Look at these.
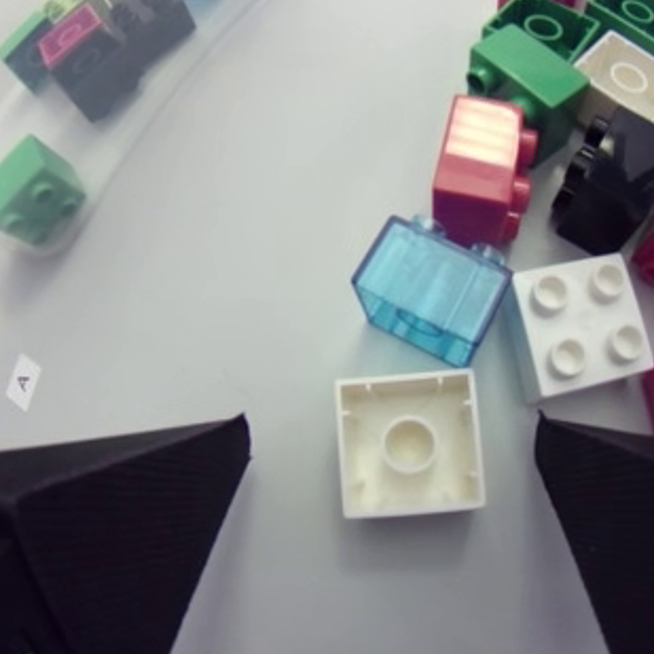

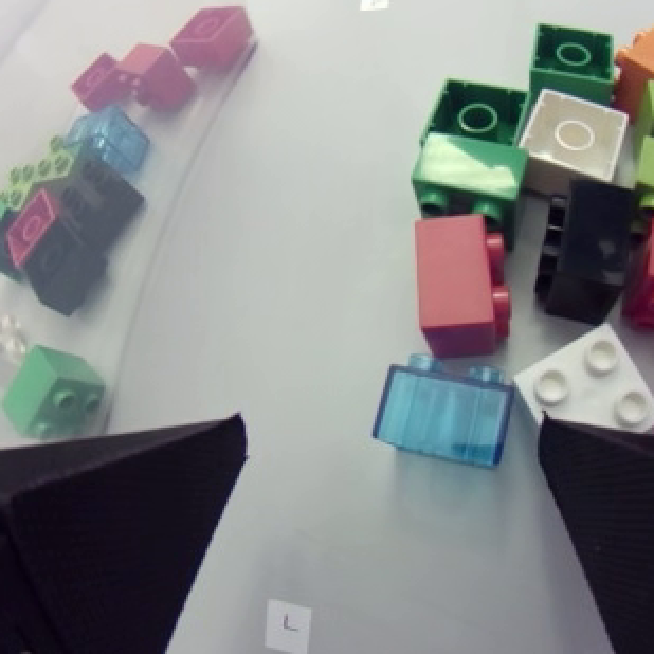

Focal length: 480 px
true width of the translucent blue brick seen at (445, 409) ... 21 millimetres
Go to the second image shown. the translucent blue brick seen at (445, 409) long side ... 31 millimetres
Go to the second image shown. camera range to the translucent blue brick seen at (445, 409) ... 112 millimetres
